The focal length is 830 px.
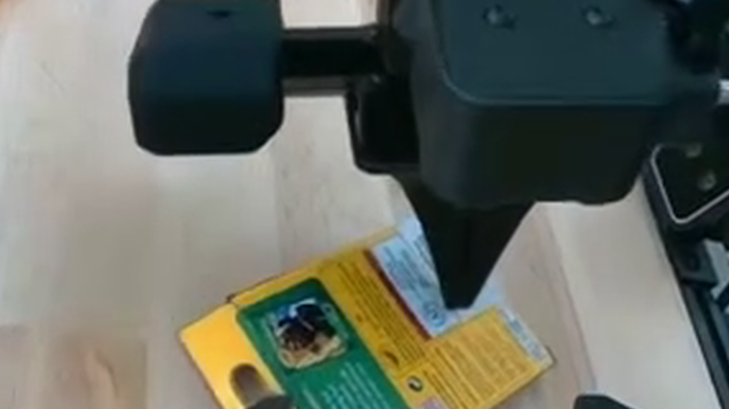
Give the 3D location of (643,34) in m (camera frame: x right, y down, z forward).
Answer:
(0.057, -0.035, 0.174)

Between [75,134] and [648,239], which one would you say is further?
[648,239]

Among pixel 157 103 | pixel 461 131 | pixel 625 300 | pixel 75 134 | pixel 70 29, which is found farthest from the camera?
pixel 625 300

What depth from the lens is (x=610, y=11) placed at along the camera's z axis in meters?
0.18

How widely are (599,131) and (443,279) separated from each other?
0.369ft

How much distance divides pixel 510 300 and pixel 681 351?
0.277ft

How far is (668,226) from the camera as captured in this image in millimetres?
371

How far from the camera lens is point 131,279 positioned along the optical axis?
249mm

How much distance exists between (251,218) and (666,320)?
0.18 m

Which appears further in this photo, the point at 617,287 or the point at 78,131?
the point at 617,287

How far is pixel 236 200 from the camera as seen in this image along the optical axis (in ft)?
0.93

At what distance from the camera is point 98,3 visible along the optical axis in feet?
1.01

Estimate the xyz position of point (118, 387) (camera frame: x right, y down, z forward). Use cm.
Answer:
(-6.9, 5.1, 22.7)

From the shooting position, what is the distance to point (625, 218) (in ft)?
1.23

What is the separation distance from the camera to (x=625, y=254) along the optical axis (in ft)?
1.18

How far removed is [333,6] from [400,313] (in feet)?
0.51

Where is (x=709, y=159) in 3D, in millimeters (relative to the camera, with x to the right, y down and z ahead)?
(148, -19, 358)

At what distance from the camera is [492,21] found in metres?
0.18

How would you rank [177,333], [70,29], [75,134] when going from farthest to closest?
[70,29], [75,134], [177,333]

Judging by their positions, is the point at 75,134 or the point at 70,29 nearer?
the point at 75,134

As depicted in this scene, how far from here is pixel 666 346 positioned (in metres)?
0.34

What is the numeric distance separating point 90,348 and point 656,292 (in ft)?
0.77

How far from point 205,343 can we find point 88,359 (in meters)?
0.03
